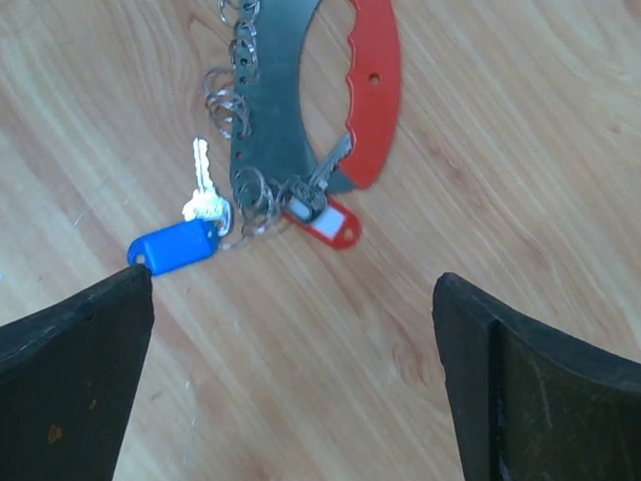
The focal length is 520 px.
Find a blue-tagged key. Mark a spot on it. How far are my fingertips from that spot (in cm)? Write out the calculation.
Where the fingertips would meet: pixel (291, 280), depth: about 14.9 cm
Blue-tagged key: pixel (180, 244), depth: about 27.3 cm
Ahead = object depth - fingertip depth = 27.3 - 14.9 = 12.4 cm
Right of the fingertips: about -6.3 cm
Down from the fingertips: about -0.3 cm
Distance = sqrt(ahead^2 + right^2 + down^2) = sqrt(12.4^2 + (-6.3)^2 + (-0.3)^2) = 13.9 cm
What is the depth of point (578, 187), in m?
0.292
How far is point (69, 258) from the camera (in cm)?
27.3
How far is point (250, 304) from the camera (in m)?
0.279
